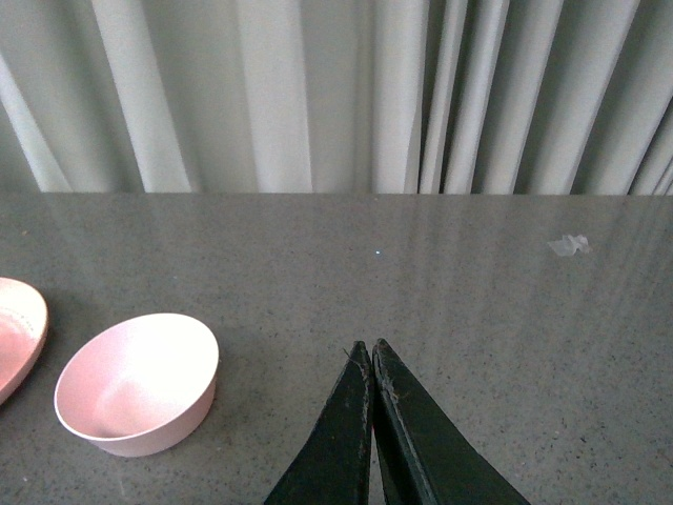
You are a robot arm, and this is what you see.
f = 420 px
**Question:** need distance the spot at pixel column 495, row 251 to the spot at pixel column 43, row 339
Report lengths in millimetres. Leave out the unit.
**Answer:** 499

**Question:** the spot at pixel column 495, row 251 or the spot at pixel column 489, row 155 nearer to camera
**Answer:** spot at pixel column 495, row 251

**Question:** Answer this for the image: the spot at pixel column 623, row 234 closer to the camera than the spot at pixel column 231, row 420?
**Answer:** No.

